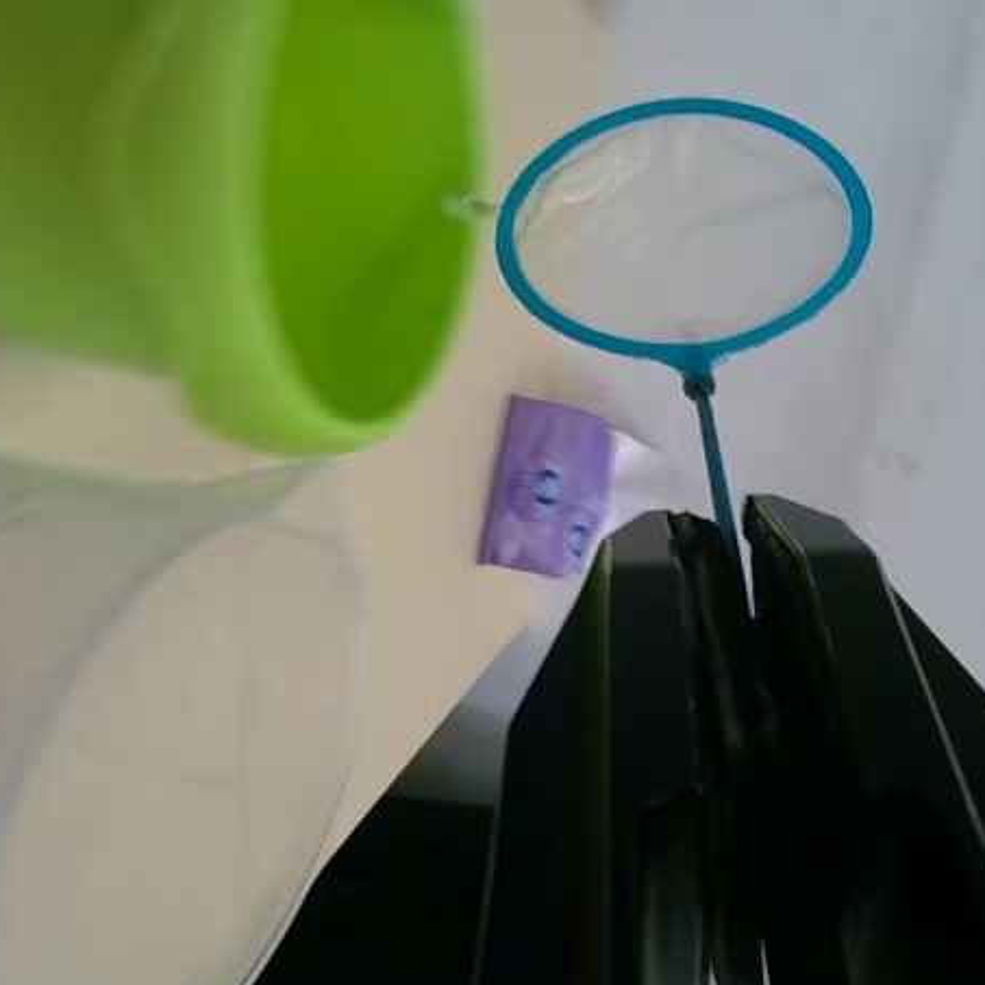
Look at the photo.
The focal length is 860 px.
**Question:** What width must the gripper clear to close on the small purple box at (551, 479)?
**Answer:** It measures about 7.8 cm.

